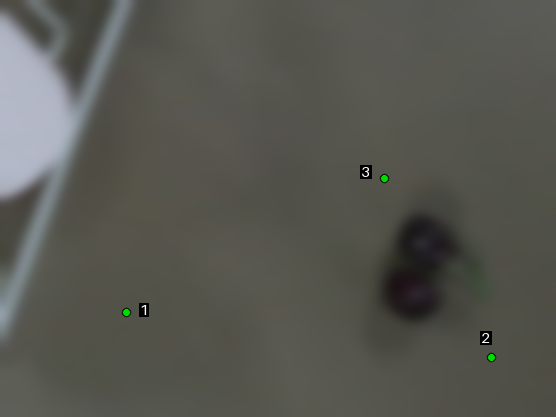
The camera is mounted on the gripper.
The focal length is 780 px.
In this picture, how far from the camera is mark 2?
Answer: Roughly 15.3 in
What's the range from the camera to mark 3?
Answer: Roughly 15.6 in
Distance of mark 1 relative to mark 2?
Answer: Roughly 7.0 in
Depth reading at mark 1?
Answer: Roughly 15.3 in
